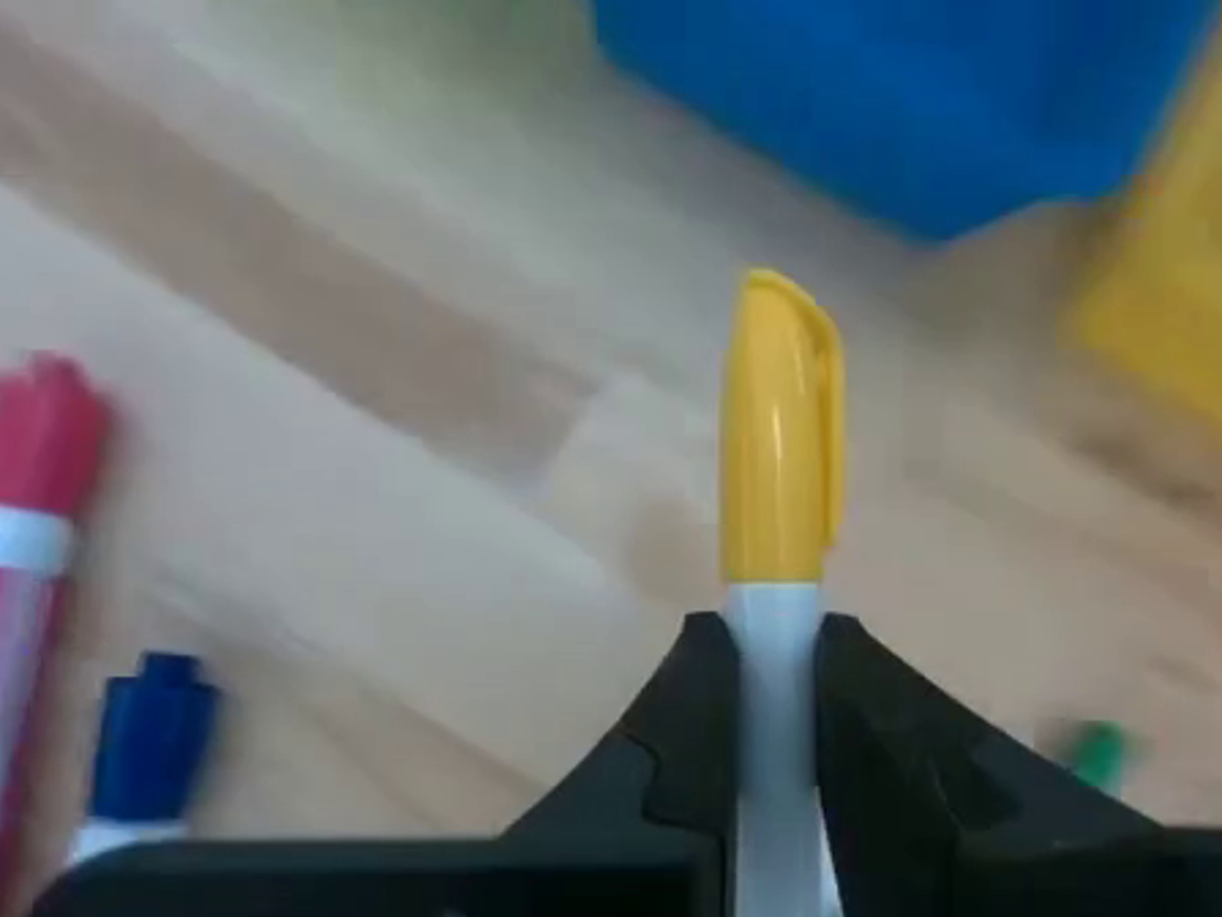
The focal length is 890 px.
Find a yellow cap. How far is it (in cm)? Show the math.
Pixel: (784, 356)
Opposite edges: (721, 425), (841, 425)
Span in the image = 841 − 721 = 120 px
Physical span ≈ 1.5 cm
Depth = focal length × physical span ÷ span in the image = 890 × 1.5 ÷ 120 = 11.1 cm
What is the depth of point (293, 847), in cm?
3.6
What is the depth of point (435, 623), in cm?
17.3
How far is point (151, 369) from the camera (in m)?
0.17
